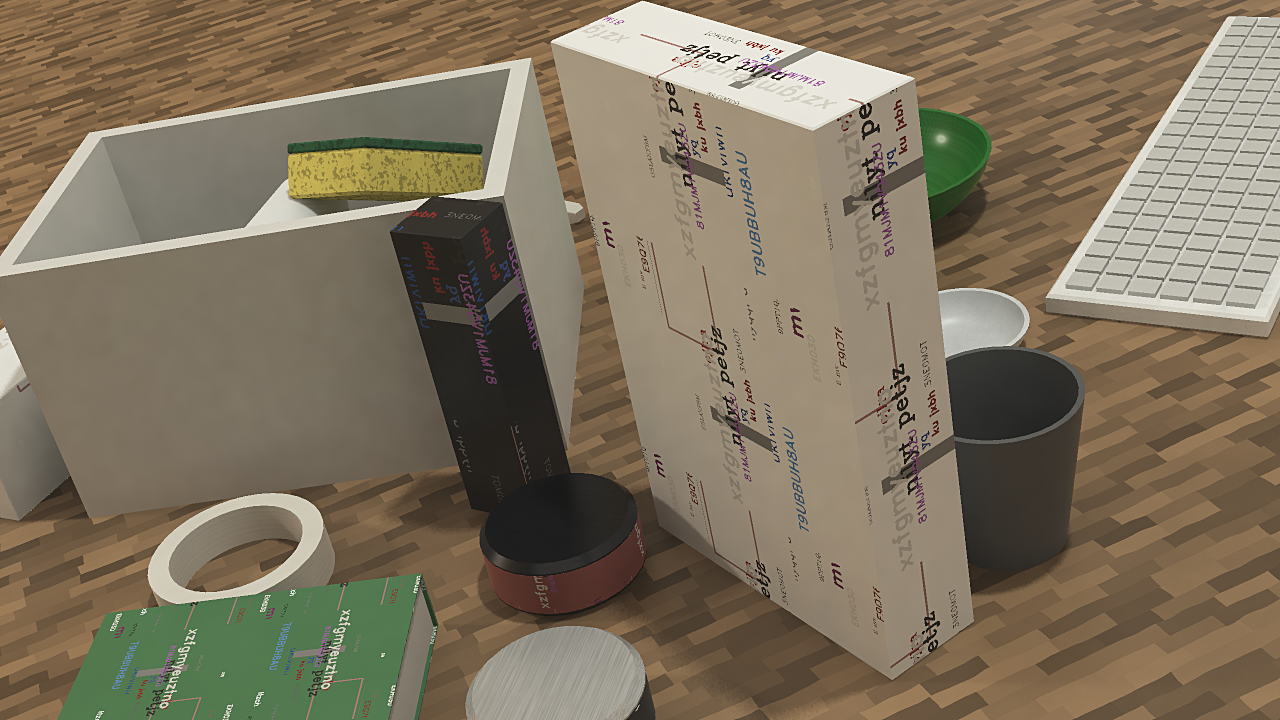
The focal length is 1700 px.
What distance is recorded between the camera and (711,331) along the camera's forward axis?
782 millimetres

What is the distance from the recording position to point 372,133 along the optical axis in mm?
1107

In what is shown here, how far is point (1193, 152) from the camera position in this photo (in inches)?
44.93

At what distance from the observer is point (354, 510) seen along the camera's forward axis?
3.265ft

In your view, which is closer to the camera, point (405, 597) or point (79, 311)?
point (405, 597)

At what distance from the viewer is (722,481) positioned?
0.841m

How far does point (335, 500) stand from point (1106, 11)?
79.3 cm

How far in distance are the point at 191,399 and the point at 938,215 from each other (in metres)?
0.493

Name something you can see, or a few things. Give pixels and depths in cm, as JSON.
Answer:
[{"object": "box", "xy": [778, 317], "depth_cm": 72.8}]

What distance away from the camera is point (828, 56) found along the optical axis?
0.704 meters

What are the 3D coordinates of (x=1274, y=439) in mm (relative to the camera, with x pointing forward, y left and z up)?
(892, -333, -42)

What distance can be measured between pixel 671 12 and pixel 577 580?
287 millimetres

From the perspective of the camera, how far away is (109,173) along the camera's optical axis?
3.664 ft

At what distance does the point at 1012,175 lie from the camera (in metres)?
1.198

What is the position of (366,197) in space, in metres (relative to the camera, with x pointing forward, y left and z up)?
(1.015, 0.163, 0.097)

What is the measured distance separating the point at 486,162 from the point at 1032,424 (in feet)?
1.394

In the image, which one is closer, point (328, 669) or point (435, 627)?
point (328, 669)

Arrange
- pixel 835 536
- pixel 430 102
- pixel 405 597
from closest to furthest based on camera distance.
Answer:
1. pixel 835 536
2. pixel 405 597
3. pixel 430 102
